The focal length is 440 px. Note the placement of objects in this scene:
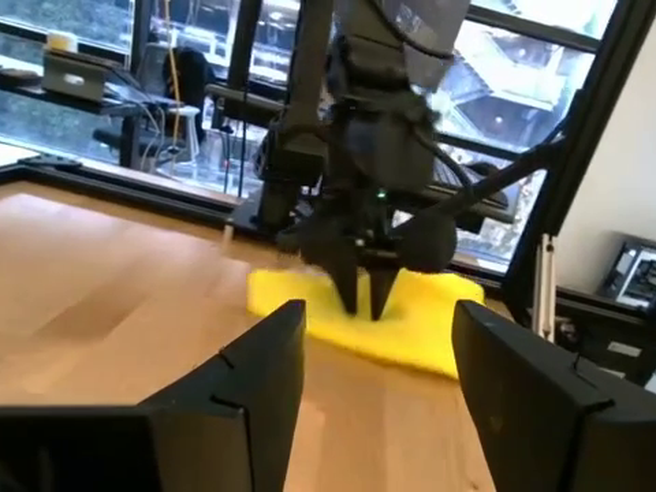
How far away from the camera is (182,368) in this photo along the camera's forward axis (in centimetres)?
35.6

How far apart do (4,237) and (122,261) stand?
0.13m

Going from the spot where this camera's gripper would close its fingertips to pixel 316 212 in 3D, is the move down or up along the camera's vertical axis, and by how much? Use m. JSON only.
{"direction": "up", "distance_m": 0.053}

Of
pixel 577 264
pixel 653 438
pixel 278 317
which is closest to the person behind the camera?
pixel 653 438

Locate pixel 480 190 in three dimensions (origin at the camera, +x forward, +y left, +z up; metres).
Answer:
(0.581, -0.202, 0.073)

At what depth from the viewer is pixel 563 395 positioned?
0.06 m

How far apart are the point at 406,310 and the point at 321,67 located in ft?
1.06

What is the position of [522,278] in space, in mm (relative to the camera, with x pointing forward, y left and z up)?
(616, -275, -45)

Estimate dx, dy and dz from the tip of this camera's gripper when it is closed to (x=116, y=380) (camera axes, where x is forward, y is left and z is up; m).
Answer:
(0.218, 0.168, -0.079)

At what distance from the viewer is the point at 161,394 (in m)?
0.06

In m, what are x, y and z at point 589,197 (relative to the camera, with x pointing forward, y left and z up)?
(2.641, -1.592, 0.295)

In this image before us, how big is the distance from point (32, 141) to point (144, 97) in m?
1.66

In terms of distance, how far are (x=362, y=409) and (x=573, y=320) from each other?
1.368ft

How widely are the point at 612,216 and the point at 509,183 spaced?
8.413ft

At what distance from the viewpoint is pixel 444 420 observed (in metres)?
0.37

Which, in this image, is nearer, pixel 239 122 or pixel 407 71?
pixel 407 71

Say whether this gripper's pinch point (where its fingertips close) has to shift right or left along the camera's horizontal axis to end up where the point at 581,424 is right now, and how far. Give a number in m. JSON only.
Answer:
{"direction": "right", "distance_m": 0.021}

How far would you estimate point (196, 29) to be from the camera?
117.18 inches

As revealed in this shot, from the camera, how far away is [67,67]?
1.70m

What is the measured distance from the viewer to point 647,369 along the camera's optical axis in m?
0.63

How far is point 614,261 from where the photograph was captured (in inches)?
107.24

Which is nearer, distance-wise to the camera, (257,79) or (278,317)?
(278,317)

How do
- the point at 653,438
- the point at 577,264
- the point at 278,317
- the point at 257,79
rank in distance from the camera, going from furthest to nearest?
the point at 577,264 > the point at 257,79 > the point at 278,317 > the point at 653,438

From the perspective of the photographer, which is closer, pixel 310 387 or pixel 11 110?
pixel 310 387

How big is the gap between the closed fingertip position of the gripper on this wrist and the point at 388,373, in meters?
0.33

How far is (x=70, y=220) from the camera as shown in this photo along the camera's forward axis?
0.56 metres

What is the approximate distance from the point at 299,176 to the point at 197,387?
0.55 metres
